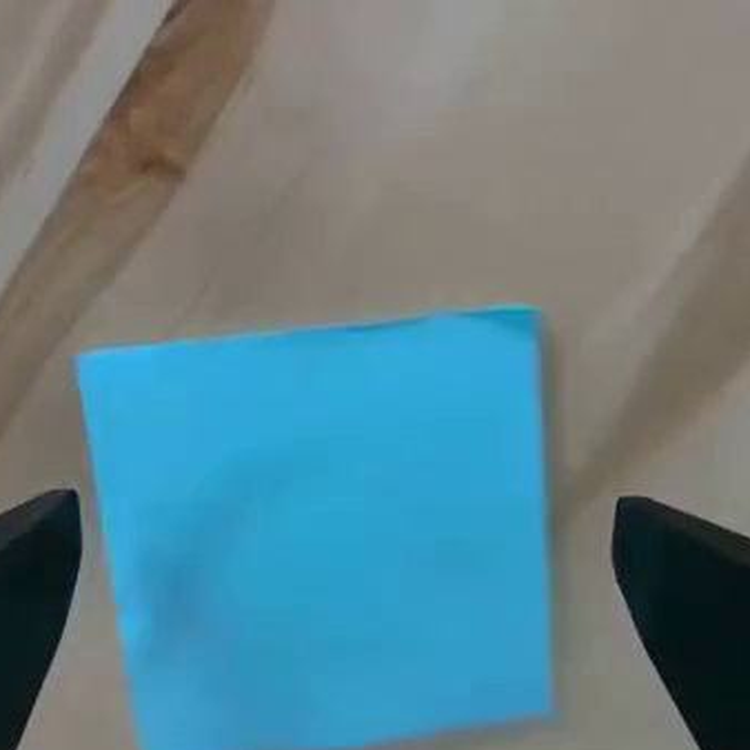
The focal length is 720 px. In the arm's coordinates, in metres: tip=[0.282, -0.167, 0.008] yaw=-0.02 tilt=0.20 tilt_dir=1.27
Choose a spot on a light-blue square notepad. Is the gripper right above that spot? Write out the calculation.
Light-blue square notepad: at (327, 533)
Spot straight below the gripper: (349, 497)
Error right in the image ≈ -0.004 m
Error up in the image ≈ -0.007 m
Image right, in the arm's axes = (cos(yaw), sin(yaw)) = (cos(-0.02), sin(-0.02)) = (1.000, -0.020)
Image up, in the arm's axes = (-sin(yaw), cos(yaw)) = (0.020, 1.000)
Move = error right × image right + error up × image up = -0.004 × (1.000, -0.020) + (-0.007) × (0.020, 1.000) = (-0.004, -0.007) m
New position = tip + move = (0.282, -0.167) + (-0.004, -0.007) = (0.278, -0.174) m
Length of the move = √((-0.004)² + (-0.007)²) = 0.008 m
Lined up (within 0.02 m)? 0.008 < 0.02, so yes
